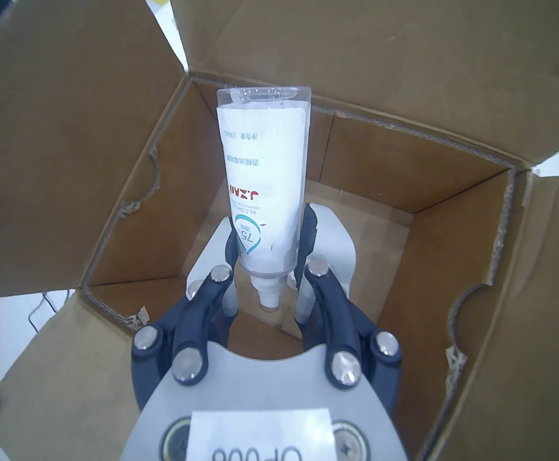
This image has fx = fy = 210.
In real life, the white label is about 0.082 m long.
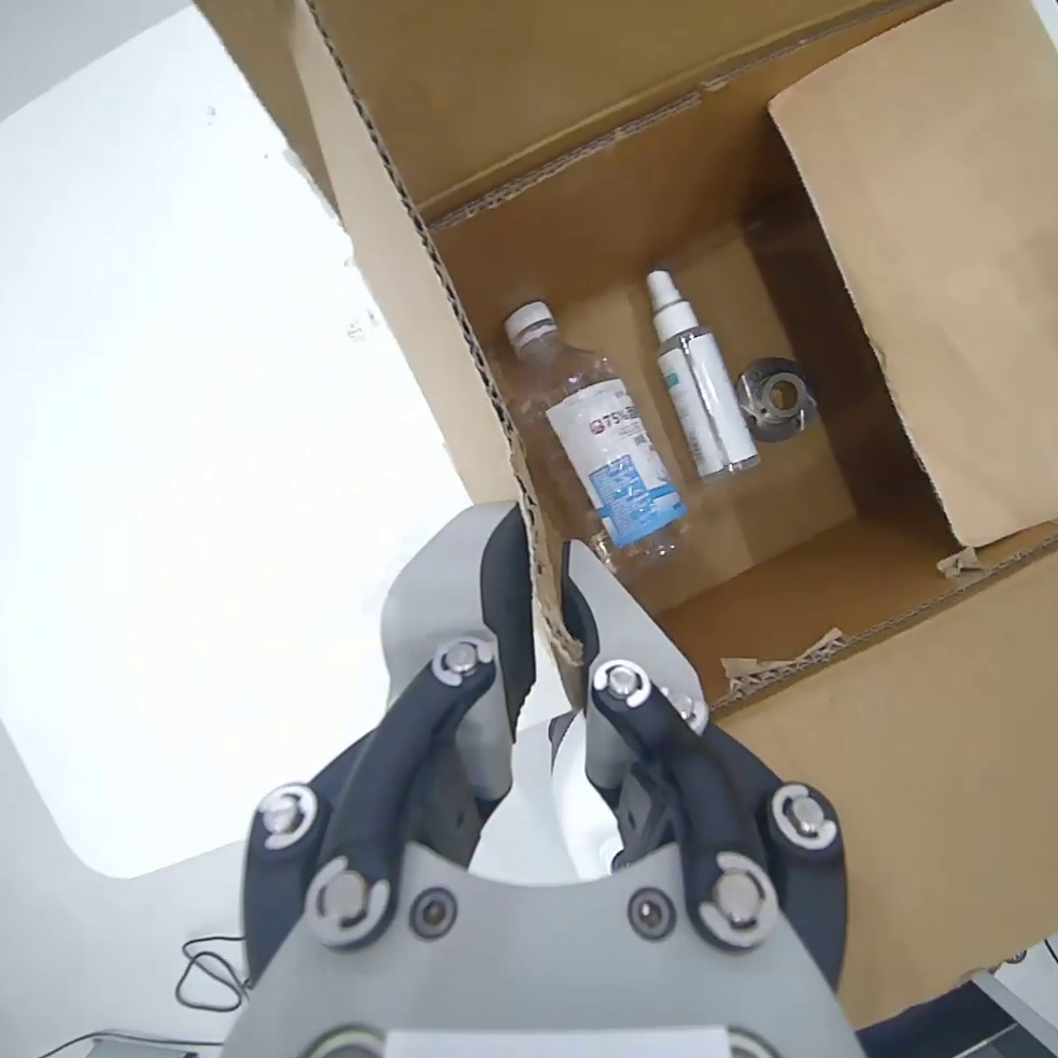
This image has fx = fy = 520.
In real life, the slim white spray bottle is about 0.119 m long.
